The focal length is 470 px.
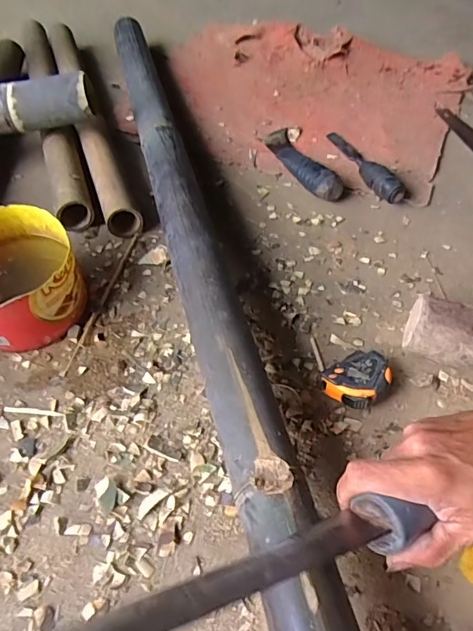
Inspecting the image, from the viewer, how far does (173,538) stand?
443mm

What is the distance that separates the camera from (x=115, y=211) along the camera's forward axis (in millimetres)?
641

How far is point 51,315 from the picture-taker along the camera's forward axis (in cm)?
54.1

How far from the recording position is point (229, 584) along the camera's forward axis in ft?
0.789

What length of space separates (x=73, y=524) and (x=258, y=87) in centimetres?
82.2

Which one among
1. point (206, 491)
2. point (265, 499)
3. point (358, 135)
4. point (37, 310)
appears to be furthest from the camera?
point (358, 135)

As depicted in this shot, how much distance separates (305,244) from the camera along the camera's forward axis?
664 mm

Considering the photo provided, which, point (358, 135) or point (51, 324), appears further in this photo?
point (358, 135)

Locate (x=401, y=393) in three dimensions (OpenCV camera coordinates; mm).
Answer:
(186, 88, 529)

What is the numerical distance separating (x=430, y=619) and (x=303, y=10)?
4.199 feet

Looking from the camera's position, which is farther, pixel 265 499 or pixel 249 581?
pixel 265 499

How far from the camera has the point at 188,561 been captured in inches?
17.05

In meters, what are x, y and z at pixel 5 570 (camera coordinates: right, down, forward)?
(-0.208, 0.229, 0.425)

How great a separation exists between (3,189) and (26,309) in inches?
13.67

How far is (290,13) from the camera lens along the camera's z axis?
1.187 meters

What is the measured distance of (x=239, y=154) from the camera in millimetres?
786

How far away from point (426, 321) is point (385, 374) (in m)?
0.072

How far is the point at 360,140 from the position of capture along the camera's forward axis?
0.781m

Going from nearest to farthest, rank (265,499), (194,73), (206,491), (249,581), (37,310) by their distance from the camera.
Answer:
1. (249,581)
2. (265,499)
3. (206,491)
4. (37,310)
5. (194,73)

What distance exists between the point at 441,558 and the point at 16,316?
453 millimetres

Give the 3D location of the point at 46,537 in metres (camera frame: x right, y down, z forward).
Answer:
(-0.178, 0.208, 0.441)

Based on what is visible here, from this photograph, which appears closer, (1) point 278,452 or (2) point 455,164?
(1) point 278,452

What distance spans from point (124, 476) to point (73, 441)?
70 mm
